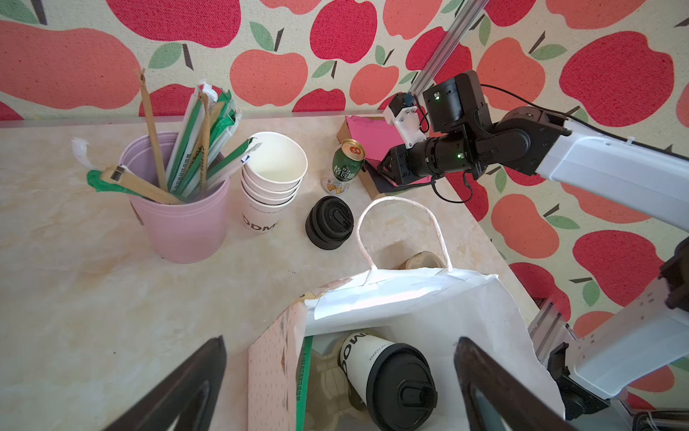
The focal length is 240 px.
**Question:** If the camera wanted to lean toward the pink cup, which way would it lean, right or left?
**Answer:** left

**Question:** If the camera swivels sideways, in which direction, right or left, is the pink cup lost before it is ever centred?
**Answer:** right

